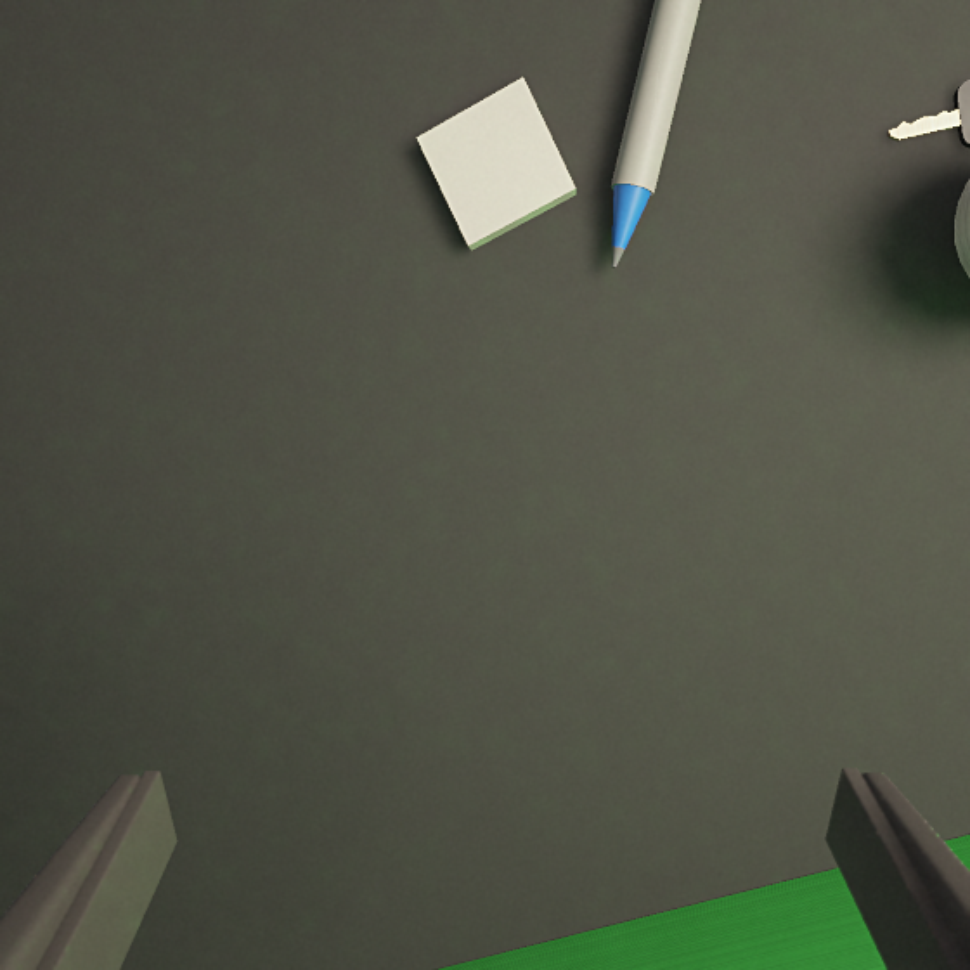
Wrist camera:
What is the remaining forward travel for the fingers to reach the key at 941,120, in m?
Looks like 0.237 meters.
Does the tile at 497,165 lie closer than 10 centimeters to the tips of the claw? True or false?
false
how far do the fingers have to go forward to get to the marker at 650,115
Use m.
Roughly 0.237 meters ahead of the tips.
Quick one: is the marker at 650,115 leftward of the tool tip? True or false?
false
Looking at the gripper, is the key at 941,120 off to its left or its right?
The answer is right.
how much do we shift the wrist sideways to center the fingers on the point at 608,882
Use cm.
Maybe 5.1 centimeters to the right.
